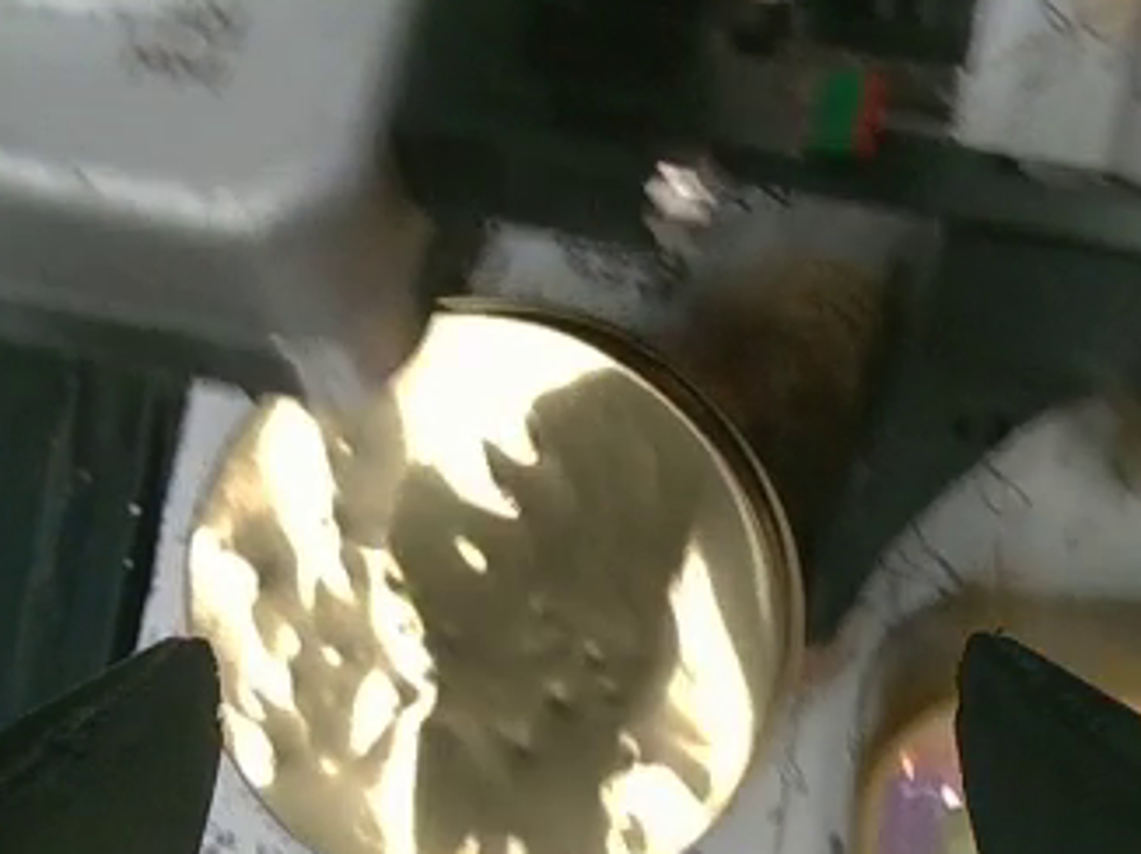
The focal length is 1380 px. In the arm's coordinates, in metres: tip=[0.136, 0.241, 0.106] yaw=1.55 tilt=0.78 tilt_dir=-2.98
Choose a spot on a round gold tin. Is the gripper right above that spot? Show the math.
Round gold tin: at (502, 593)
Where the gripper would land: (629, 620)
Gap right in the picture ≈ -0.017 m
Gap up in the picture ≈ 0.003 m
Picture right, in the arm's axes = (cos(yaw), sin(yaw)) = (cos(1.55), sin(1.55)) = (0.021, 1.000)
Picture up, in the arm's axes = (-sin(yaw), cos(yaw)) = (-1.000, 0.021)
Move = gap right * picture right + gap up * picture up = -0.017 * (0.021, 1.000) + 0.003 * (-1.000, 0.021) = (-0.003, -0.017) m
Goal = tip + move = (0.136, 0.241) + (-0.003, -0.017) = (0.133, 0.224) m
Distance to move = sqrt((-0.003)^2 + (-0.017)^2) = 0.017 m
Lined up (within 0.02 m)? 0.017 < 0.02, so yes
